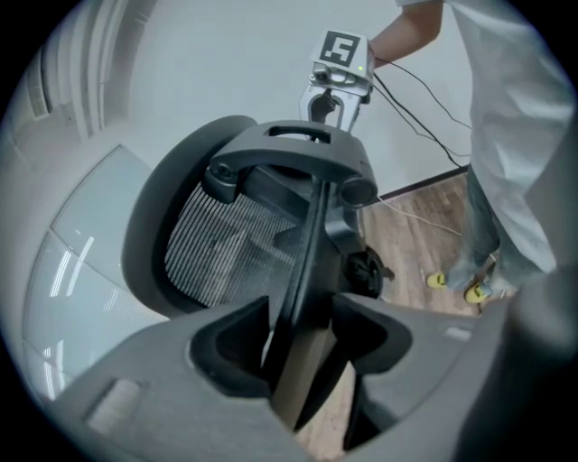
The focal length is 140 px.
Give me the range from the camera to pixel x=307, y=113. Answer in cm. Digits only. 18.9
Pixel x=383, y=227 or pixel x=369, y=148: which one is nearer the camera? pixel x=369, y=148
Which of pixel x=414, y=296 and pixel x=390, y=207 is the camera farther from? pixel x=390, y=207
Is pixel x=214, y=117 less than 200 cm from the camera? Return a boolean. true
If I drew a straight line from pixel x=414, y=296 to pixel x=307, y=113, how long would it be (cm)? Digits only. 107.8
Work out how far pixel x=253, y=111 is from the camera's viewpoint. Answer in cm. Digits only. 74.7
Distance from pixel x=390, y=207 to pixel x=369, y=148 (cm)? Digits only. 53.6
How far are pixel x=383, y=227 and pixel x=253, y=111 from each other (cm)? Digits only. 133.3
